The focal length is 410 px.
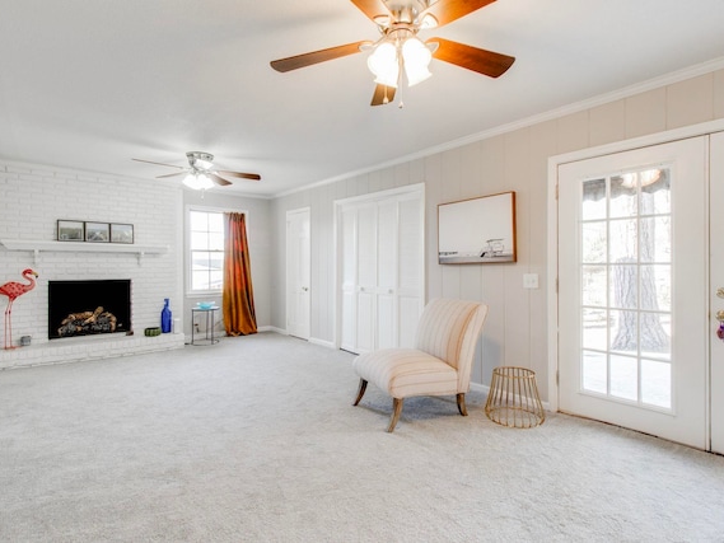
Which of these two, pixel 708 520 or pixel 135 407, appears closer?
pixel 708 520

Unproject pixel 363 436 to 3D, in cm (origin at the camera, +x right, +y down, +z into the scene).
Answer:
(1, 114, 285)

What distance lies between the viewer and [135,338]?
5.51m

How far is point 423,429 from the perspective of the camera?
2.98 metres

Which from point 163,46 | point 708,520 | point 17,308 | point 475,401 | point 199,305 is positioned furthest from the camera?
point 199,305

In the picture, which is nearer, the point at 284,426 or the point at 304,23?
the point at 304,23

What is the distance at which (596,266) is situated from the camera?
314 cm

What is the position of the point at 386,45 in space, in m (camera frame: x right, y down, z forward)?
(0.10, -0.99, 1.80)

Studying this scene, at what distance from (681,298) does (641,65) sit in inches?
59.0

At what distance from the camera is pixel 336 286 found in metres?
5.79

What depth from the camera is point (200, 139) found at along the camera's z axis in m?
4.01

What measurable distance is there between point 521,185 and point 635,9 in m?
1.63

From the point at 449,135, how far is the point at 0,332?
5.63 metres

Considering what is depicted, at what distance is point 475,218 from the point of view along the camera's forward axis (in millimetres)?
3899

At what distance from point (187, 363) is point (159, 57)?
141 inches

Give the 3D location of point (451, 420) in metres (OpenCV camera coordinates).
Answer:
(0.68, 1.13, 3.16)

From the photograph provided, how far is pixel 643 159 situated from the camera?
2.88 metres

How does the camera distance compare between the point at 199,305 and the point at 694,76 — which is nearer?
the point at 694,76

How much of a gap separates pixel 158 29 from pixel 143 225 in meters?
4.34

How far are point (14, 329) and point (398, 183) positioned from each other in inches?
196

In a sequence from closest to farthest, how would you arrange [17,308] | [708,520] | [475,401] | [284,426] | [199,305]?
[708,520]
[284,426]
[475,401]
[17,308]
[199,305]

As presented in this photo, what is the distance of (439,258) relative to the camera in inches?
168

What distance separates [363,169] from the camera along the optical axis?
5.24m
